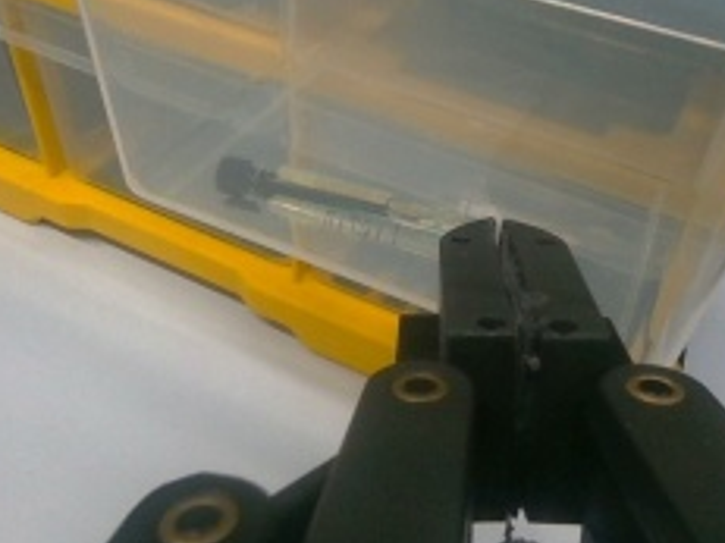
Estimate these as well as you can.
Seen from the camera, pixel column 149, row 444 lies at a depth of 9 inches.
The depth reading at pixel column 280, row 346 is 11 inches.
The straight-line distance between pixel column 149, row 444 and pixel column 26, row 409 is 2 inches.
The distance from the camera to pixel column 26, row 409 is 10 inches.
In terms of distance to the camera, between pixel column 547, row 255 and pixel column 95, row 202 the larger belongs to pixel column 95, row 202.
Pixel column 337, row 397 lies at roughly 10 inches from the camera.
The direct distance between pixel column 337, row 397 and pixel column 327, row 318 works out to 1 inch.
